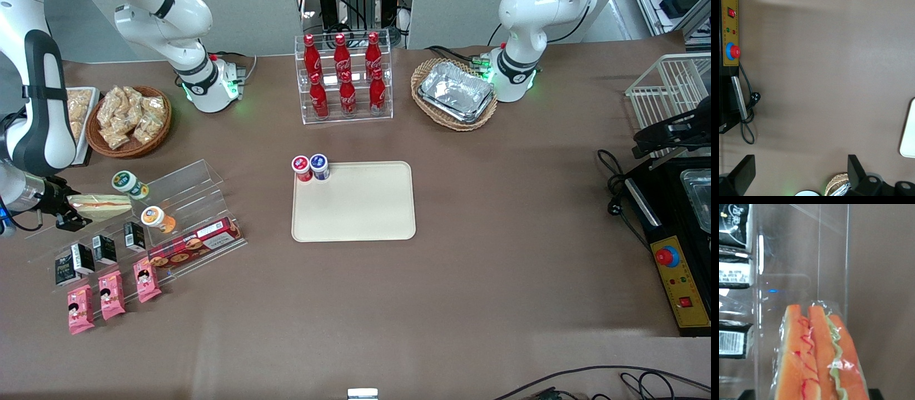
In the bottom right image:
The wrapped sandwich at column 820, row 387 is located 3.5 cm from the end effector's fingertips.
